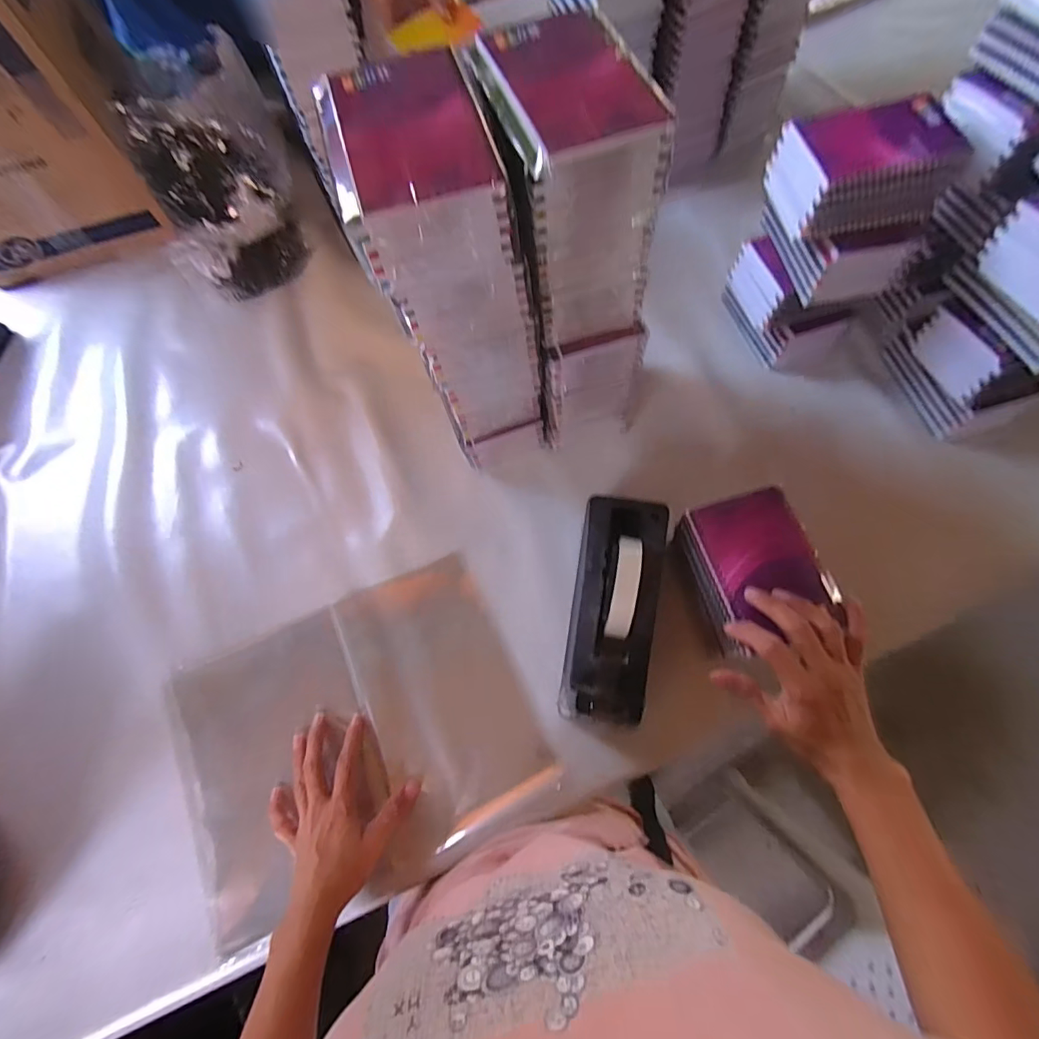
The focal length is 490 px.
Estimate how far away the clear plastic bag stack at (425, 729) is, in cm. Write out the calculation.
Edges: (194, 831), (523, 683)
Physical span ~ 35.8 cm
Apparent span = sqrt((523 - 194)**2 + (831 - 683)**2) = 361 px
Depth = focal length * physical span / apparent span = 490 * 35.8 / 361 = 48.6 cm
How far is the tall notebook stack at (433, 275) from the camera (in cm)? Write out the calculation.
Edges: (373, 64), (510, 452)
Physical span ~ 36.8 cm
Apparent span = sqrt((510 - 373)**2 + (452 - 64)**2) = 411 px
Depth = focal length * physical span / apparent span = 490 * 36.8 / 411 = 43.9 cm
